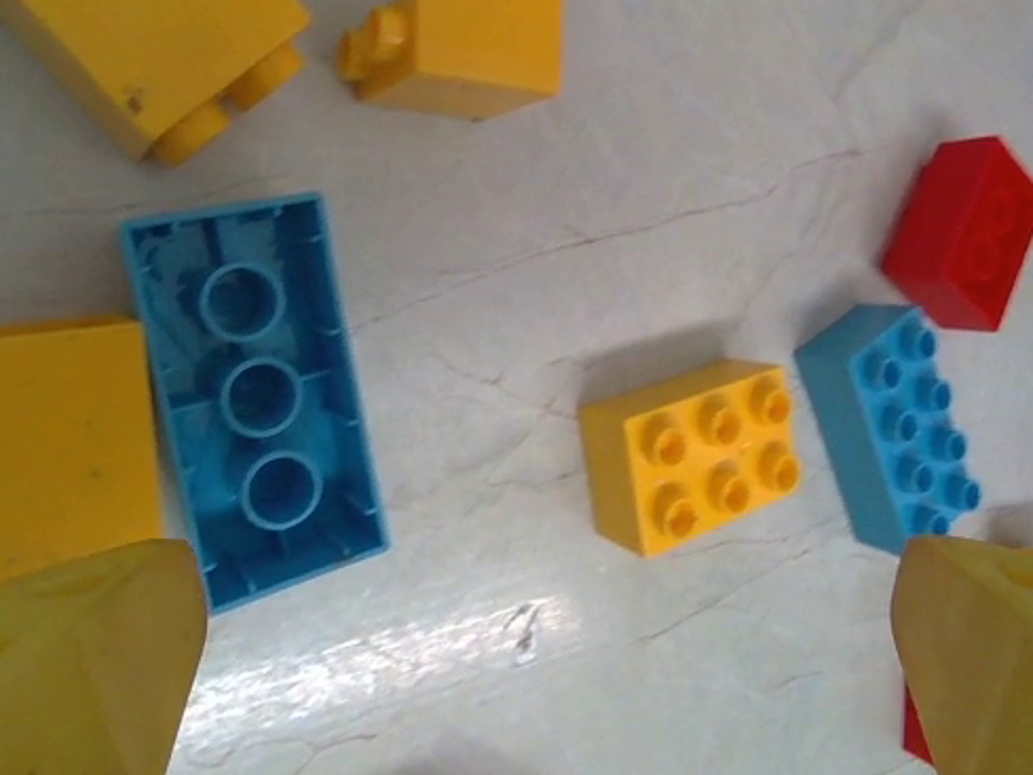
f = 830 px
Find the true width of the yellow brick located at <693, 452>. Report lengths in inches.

about 1.3 inches

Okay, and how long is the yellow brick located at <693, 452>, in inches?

about 2.0 inches

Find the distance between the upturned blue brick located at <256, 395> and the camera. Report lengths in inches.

about 5.5 inches

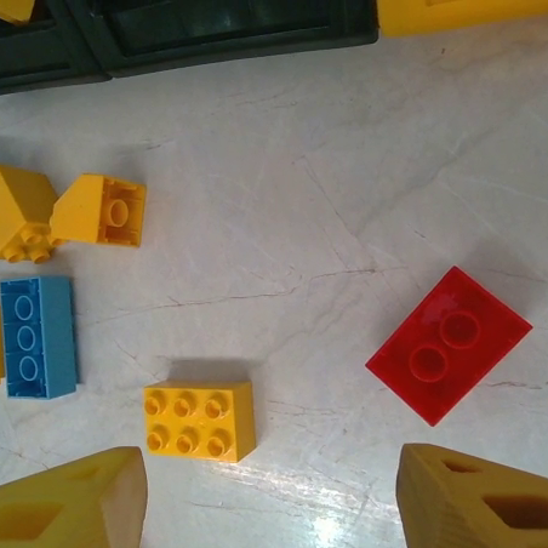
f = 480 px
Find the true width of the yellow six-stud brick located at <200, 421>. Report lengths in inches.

about 1.3 inches

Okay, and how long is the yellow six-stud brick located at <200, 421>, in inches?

about 2.0 inches

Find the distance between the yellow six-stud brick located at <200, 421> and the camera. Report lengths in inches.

about 8.3 inches

